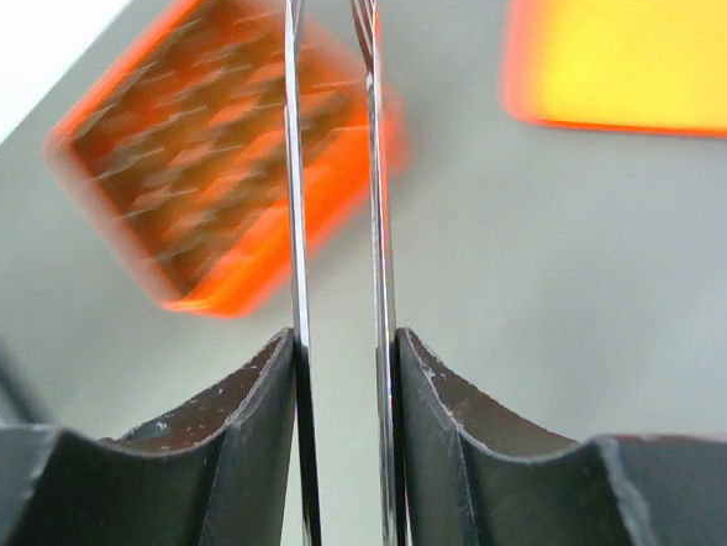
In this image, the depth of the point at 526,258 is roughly 31.4 cm.
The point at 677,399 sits 27.7 cm from the camera.
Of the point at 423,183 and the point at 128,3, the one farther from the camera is the point at 128,3.
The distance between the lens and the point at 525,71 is 34.0 cm.
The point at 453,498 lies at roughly 6.7 cm from the camera.
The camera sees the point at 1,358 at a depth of 39.2 cm.
